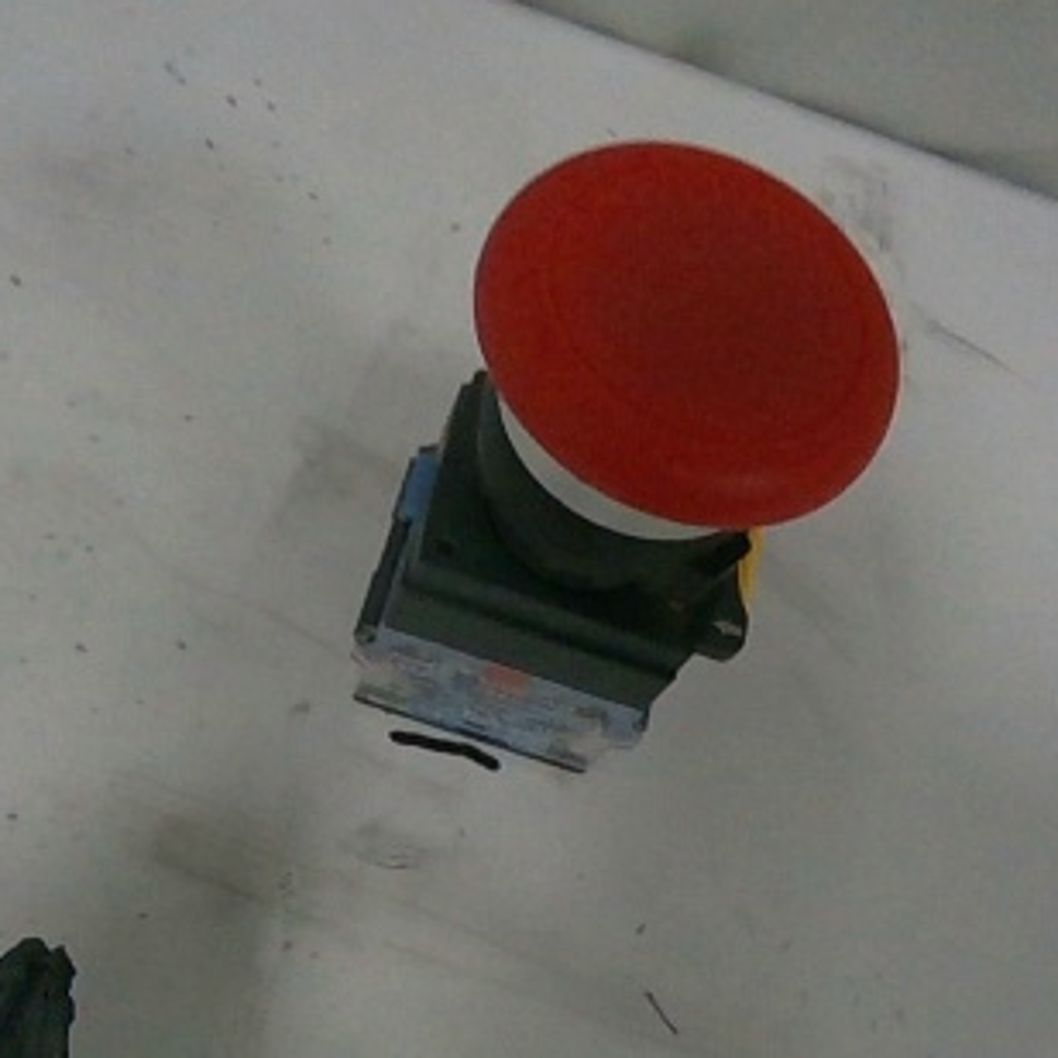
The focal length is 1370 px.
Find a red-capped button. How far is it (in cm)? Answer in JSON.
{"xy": [685, 331], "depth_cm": 11.5}
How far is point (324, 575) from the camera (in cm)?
18.1
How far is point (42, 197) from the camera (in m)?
0.20
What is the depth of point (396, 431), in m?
0.19
